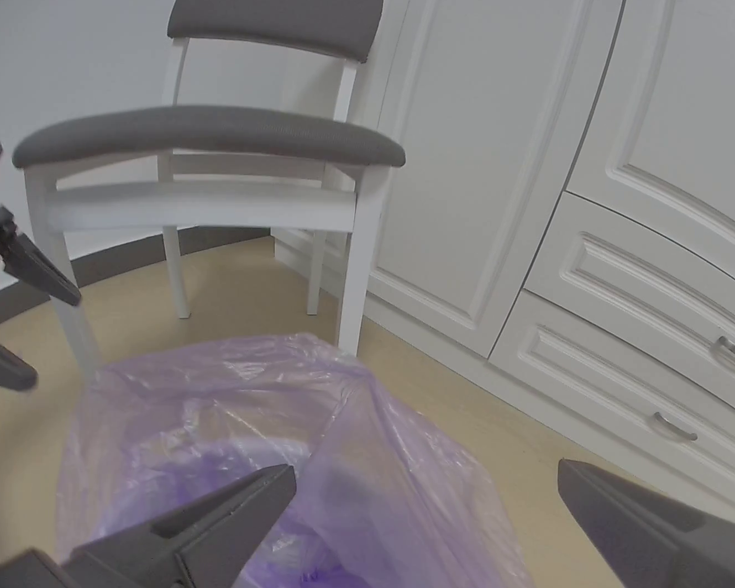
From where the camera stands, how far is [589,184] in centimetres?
34.6

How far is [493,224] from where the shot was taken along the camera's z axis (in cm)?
47.5

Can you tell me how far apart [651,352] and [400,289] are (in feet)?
1.714

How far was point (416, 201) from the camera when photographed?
56.9 centimetres

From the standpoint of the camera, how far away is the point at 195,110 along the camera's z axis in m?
0.189

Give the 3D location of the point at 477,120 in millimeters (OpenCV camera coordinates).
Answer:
(181, -311, 440)

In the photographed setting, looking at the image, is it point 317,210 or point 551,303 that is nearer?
point 317,210

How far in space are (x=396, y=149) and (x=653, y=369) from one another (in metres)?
0.524

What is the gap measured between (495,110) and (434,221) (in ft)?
0.776

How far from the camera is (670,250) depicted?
10.86 inches

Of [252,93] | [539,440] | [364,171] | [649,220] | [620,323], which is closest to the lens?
[364,171]

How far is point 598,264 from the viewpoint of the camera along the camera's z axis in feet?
1.187

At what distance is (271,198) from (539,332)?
480mm

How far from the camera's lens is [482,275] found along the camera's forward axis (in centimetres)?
51.4

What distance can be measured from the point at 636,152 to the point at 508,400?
1.761 ft

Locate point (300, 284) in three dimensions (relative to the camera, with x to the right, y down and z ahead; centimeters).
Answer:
(-20.6, -3.1, 89.3)

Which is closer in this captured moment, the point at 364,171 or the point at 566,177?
the point at 364,171

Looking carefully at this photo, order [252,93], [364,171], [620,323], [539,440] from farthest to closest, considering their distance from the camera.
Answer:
[252,93]
[539,440]
[620,323]
[364,171]

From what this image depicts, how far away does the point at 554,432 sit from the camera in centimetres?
48.5

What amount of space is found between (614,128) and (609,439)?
57.8 cm

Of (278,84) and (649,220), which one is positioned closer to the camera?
(649,220)

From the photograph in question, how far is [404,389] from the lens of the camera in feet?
1.879

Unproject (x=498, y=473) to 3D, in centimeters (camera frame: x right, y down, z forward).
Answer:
(22.1, 31.4, 40.6)
